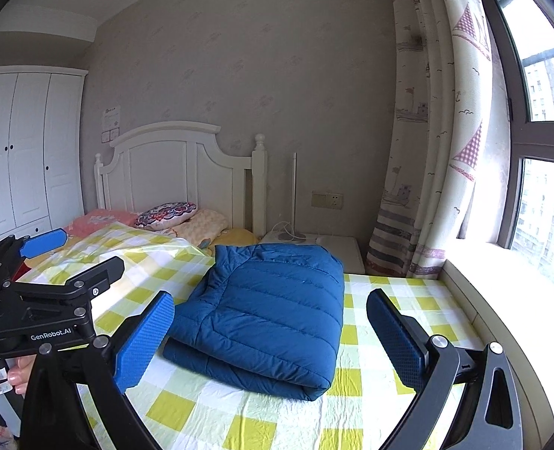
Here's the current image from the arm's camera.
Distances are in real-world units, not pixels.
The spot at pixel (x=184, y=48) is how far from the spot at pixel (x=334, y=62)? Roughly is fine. 101 cm
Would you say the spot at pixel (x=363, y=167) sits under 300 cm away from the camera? yep
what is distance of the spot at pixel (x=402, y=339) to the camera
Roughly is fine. 7 cm
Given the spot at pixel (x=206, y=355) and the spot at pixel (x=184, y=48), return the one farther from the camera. the spot at pixel (x=184, y=48)
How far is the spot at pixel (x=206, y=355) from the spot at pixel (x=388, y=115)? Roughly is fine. 132 cm
